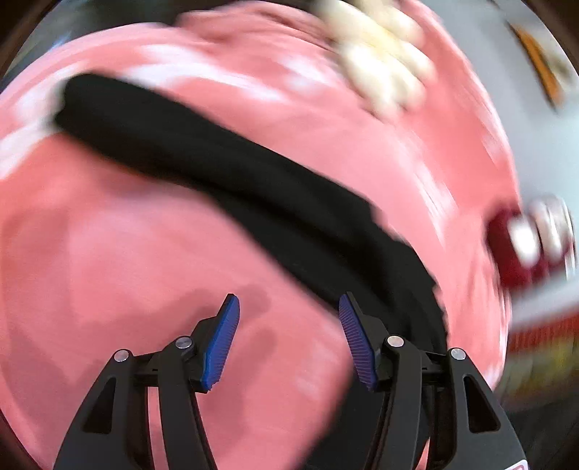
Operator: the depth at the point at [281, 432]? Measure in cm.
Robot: 11.0 centimeters
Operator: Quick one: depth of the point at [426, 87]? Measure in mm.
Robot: 584 millimeters
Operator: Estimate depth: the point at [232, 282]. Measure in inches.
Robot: 5.3 inches
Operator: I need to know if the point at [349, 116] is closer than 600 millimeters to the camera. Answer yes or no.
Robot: Yes
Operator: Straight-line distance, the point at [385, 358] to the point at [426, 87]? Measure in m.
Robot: 0.956 meters
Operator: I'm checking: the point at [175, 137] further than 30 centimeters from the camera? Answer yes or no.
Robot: No
